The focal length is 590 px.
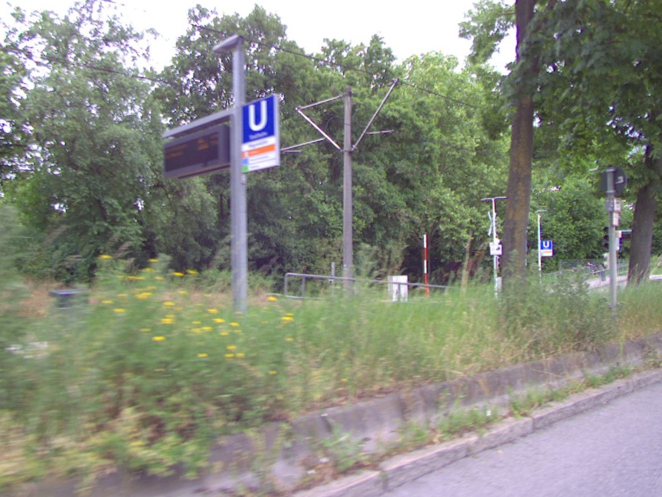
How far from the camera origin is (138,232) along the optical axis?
25.9m

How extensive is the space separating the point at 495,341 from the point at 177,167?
5245mm

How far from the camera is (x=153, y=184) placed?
2291 cm

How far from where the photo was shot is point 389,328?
536cm

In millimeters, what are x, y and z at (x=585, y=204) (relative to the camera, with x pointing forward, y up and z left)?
(49269, 3308, -19674)

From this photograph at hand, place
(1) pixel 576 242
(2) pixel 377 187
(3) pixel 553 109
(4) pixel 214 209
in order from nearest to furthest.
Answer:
1. (3) pixel 553 109
2. (4) pixel 214 209
3. (2) pixel 377 187
4. (1) pixel 576 242

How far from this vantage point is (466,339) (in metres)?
6.27

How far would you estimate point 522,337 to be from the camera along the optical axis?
7019 mm

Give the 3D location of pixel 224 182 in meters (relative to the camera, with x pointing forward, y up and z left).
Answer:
(24.89, 2.68, 4.55)

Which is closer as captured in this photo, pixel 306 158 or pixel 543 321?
pixel 543 321

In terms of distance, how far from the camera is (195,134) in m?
8.62

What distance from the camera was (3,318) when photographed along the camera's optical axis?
3.11m

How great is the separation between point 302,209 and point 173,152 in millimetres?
20019

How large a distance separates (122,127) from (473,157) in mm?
35275

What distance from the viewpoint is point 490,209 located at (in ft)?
153

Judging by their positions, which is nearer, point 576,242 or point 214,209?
point 214,209

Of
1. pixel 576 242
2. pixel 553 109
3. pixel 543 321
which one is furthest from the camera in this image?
pixel 576 242

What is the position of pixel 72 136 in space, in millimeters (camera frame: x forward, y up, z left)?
(18508, 3502, 8437)

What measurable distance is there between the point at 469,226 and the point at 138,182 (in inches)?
1109

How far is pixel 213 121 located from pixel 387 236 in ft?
87.6

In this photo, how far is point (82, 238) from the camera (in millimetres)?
21264

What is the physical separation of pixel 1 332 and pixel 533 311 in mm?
5866

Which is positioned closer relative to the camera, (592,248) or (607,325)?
(607,325)
